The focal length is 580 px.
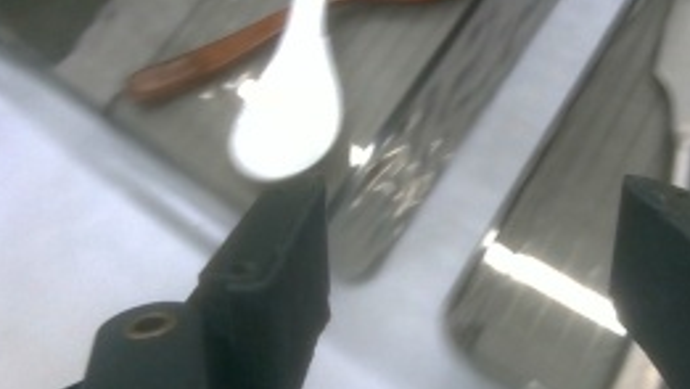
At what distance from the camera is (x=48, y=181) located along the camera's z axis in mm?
275

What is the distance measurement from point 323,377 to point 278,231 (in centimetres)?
14.8

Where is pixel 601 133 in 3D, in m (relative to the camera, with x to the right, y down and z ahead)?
(0.103, -0.024, 0.220)

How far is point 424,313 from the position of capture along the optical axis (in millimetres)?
216

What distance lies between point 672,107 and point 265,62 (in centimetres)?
17.5

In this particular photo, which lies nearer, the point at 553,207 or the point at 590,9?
the point at 553,207

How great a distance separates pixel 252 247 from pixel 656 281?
0.060m

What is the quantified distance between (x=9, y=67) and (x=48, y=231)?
3.70 inches

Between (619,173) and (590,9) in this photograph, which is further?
(590,9)

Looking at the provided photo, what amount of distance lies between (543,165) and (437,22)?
82 mm

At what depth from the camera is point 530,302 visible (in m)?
0.204

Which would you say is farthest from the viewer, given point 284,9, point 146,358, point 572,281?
point 284,9

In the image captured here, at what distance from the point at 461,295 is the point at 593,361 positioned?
0.170 feet

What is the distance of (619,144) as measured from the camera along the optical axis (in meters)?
0.217

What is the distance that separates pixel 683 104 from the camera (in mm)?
213

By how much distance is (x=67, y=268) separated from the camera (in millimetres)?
258

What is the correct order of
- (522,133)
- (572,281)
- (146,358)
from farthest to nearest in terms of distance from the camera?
(522,133) → (572,281) → (146,358)

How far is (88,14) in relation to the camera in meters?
0.300

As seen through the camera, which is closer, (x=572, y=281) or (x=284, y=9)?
(x=572, y=281)

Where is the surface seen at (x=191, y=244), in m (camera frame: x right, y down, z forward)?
(-0.062, 0.021, 0.248)

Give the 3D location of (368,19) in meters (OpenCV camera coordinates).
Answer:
(0.011, -0.080, 0.261)

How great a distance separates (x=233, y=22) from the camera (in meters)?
0.278

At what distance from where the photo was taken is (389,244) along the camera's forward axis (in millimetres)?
225
